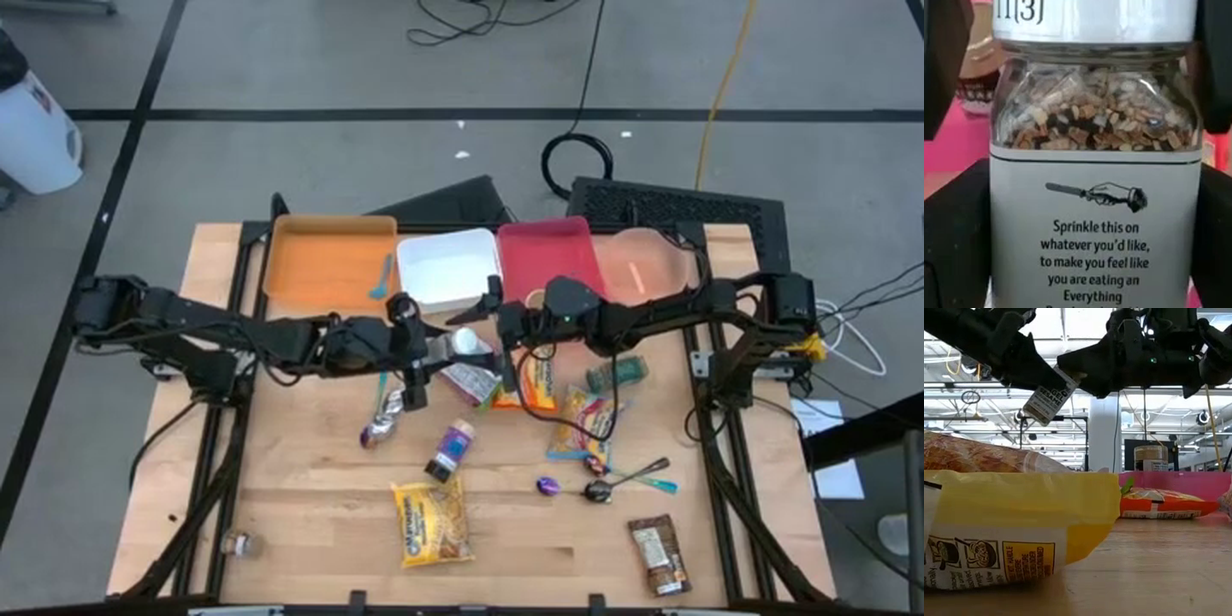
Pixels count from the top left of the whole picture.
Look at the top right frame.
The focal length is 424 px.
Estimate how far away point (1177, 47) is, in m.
0.081
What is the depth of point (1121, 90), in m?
0.079
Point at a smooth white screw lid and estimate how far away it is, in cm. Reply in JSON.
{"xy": [1096, 9], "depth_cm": 7.5}
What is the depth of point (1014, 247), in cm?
8.3
